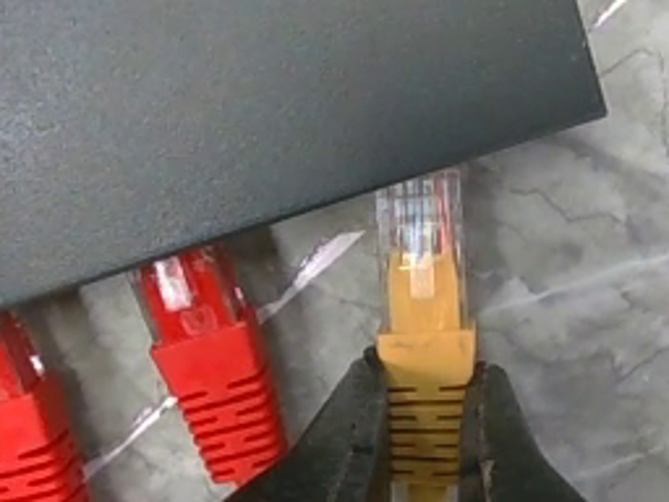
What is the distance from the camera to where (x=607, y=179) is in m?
0.145

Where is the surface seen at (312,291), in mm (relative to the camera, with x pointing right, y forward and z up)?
(-3, 151, -6)

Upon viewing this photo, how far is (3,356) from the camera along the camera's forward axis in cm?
13.8

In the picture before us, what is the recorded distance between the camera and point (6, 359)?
0.454ft

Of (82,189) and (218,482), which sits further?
(218,482)

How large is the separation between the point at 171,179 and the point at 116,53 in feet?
0.050

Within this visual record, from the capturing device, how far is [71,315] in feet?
0.504

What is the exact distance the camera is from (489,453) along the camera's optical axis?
10.2 cm

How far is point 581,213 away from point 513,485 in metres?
0.062

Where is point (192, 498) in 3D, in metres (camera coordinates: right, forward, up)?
(-0.021, 0.158, -0.037)

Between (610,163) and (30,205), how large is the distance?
0.254 feet

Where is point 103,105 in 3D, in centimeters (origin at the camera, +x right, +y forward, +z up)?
(-2.6, 12.2, 1.7)

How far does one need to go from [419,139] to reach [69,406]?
70mm

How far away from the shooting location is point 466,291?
0.138 metres

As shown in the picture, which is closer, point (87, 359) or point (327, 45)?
point (327, 45)

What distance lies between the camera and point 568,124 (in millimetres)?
119

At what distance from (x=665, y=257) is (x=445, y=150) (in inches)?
1.80

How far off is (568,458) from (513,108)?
61 mm

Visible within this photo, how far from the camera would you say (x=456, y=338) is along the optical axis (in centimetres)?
13.4

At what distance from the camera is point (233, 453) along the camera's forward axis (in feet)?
0.467
